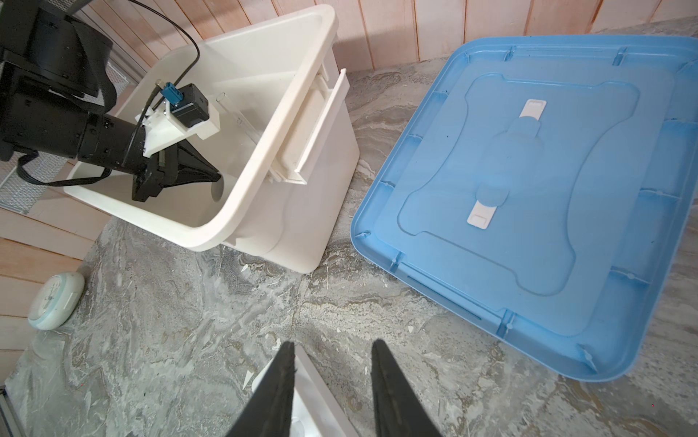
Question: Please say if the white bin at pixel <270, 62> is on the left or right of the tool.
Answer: left

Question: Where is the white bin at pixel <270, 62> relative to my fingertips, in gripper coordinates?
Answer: left: 7.2 cm, then up: 10.9 cm, then forward: 29.1 cm

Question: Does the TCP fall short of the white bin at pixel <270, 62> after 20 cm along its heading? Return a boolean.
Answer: true

